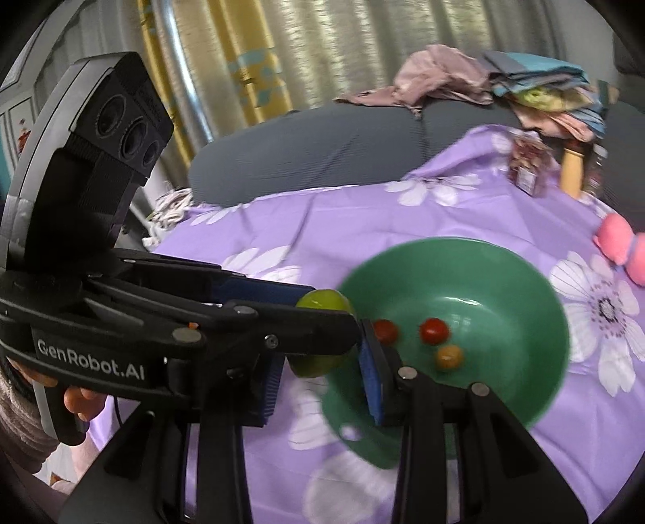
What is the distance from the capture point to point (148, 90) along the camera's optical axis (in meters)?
0.065

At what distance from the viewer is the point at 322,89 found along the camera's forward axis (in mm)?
842

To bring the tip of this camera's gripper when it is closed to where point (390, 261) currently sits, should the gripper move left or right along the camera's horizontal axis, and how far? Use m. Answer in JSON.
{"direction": "right", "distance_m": 0.065}

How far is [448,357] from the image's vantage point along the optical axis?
185 millimetres

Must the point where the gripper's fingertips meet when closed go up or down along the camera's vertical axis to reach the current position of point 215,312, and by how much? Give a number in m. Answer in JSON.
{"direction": "up", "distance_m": 0.023}

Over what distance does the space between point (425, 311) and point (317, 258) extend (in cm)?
16.9

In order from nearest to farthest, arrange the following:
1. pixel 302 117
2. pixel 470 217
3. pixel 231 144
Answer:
pixel 470 217, pixel 302 117, pixel 231 144

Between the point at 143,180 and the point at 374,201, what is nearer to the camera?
the point at 143,180

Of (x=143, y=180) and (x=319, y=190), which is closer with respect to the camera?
(x=143, y=180)

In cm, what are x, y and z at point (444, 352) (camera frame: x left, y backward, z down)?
(-10.6, -19.1, 7.9)

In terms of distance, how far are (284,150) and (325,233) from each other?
34.2cm

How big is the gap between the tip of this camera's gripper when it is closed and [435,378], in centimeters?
13.6

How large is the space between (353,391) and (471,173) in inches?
22.46

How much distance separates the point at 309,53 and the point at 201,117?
0.583 meters

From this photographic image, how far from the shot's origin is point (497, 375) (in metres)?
0.168

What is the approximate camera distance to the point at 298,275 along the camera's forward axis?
32.0cm

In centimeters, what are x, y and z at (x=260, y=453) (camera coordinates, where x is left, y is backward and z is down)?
(5.5, -16.2, 16.5)

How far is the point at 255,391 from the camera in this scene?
0.066 m

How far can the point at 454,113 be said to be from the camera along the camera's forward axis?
45.7 centimetres

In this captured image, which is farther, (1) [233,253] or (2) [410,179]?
(2) [410,179]

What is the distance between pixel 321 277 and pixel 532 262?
28.2 centimetres

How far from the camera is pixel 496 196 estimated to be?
358 millimetres

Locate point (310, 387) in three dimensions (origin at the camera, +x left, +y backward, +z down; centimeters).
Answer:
(1.2, -19.1, 10.5)

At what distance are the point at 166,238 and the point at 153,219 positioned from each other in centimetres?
19.4

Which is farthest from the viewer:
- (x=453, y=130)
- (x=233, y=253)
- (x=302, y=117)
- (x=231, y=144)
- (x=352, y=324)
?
(x=231, y=144)

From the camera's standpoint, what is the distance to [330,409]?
0.136 m

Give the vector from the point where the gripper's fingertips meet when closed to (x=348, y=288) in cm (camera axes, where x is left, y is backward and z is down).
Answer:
(-2.1, -9.2, -1.4)
